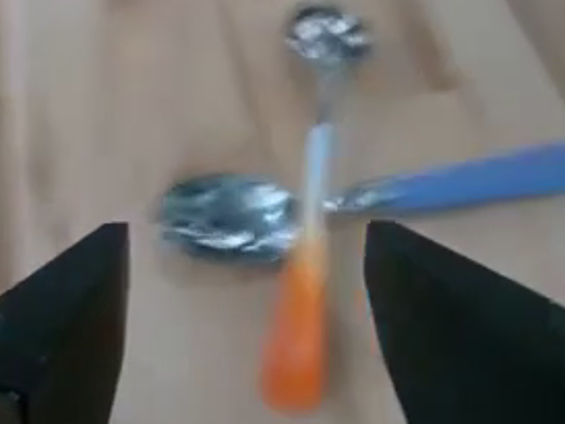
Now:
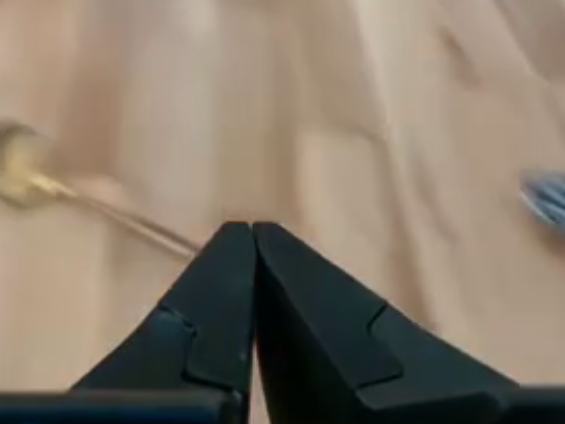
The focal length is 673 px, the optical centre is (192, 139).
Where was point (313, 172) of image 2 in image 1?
out of view
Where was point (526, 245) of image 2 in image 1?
[161, 238]
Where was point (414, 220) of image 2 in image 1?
[22, 221]
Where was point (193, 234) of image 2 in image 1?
out of view
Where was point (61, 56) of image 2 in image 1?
out of view
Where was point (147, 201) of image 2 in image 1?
out of view
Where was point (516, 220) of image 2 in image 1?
[154, 203]
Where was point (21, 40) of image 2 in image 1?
out of view
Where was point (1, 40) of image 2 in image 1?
out of view
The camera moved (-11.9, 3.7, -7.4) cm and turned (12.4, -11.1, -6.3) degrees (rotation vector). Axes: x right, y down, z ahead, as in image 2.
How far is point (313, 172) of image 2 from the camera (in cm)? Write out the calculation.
Match in image 1: out of view, so can't triangulate
Depth by eye ≈ 32.0 cm
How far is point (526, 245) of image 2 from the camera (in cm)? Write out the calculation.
Match in image 1: (161, 238)
Lens distortion: small
With the camera's turn undone = (161, 238) rotated by (-12.4, 11.1, 6.3) degrees = (274, 399)
Disparity in x = 274 - 526 = -252 px
Pixels from centre = 274 - 192 = 82 px
Depth = (focal length · move right - pixels from centre · move ahead) / disparity = (673 · (-11.9) - 82 · (-7.4)) / (-252) = (-8008.7 - (-606.8)) / (-252) = -7401.9 / (-252) = 29.4 cm
